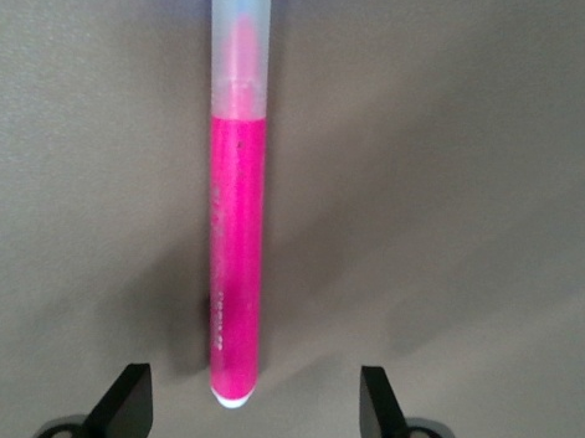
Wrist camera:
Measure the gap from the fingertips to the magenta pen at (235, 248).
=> The magenta pen at (235, 248) is 56 millimetres away.
